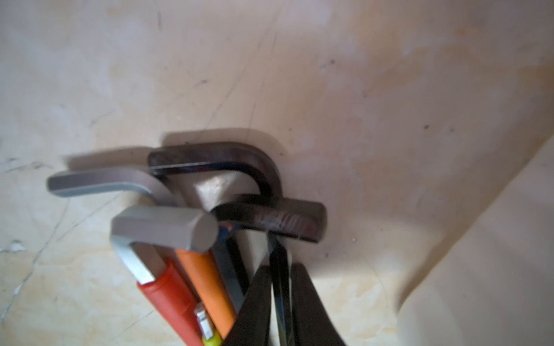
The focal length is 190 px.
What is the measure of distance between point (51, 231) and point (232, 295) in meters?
0.08

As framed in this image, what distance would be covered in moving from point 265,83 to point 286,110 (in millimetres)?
10

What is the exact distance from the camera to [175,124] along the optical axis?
0.07 metres

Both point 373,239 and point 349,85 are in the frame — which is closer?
point 349,85

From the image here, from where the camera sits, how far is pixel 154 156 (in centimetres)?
6.7

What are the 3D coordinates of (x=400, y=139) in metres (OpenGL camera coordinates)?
(0.044, 0.010, -0.069)

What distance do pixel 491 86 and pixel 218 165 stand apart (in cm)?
9.2

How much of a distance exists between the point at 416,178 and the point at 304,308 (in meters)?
0.06

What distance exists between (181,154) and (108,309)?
0.351ft

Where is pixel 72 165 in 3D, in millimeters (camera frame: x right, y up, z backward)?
(-75, 2, -71)

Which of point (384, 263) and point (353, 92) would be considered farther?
point (384, 263)

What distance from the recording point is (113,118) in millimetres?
65

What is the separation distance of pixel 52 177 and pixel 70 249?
0.04 m

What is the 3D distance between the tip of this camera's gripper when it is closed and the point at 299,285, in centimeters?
1.9

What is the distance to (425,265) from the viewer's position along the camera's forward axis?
3.78 inches

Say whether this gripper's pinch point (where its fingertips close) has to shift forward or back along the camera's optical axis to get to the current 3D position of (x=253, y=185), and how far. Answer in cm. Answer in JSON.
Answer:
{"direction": "back", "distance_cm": 2.0}

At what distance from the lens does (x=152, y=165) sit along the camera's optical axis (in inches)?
2.66

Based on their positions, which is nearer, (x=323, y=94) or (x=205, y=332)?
(x=323, y=94)

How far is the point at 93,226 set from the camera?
0.273 ft

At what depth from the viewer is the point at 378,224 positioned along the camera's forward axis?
0.09 meters

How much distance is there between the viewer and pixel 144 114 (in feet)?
0.21

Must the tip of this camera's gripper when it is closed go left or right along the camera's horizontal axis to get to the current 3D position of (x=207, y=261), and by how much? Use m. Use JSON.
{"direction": "left", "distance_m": 0.030}

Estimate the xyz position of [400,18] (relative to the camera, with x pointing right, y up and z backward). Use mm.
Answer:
(35, 40, -55)

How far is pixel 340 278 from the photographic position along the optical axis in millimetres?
100

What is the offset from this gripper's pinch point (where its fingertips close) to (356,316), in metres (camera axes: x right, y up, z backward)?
(0.046, -0.029, -0.019)
